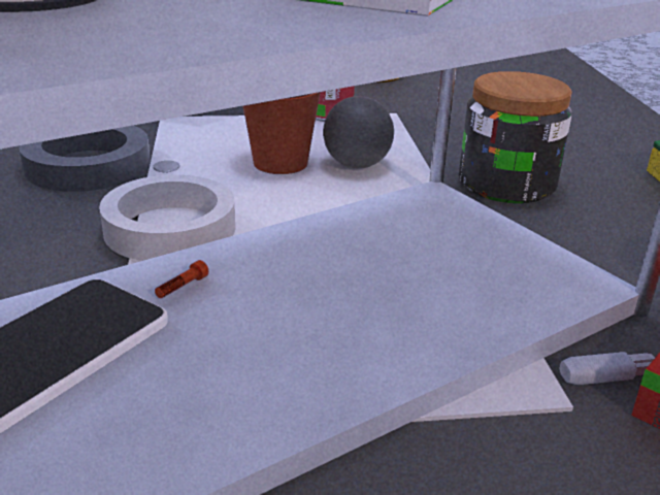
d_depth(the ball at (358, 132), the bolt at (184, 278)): 18.1 centimeters
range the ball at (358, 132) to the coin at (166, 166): 18.2 centimeters
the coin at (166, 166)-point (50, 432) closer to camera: Point (50, 432)
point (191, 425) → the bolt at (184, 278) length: 12.6 centimeters
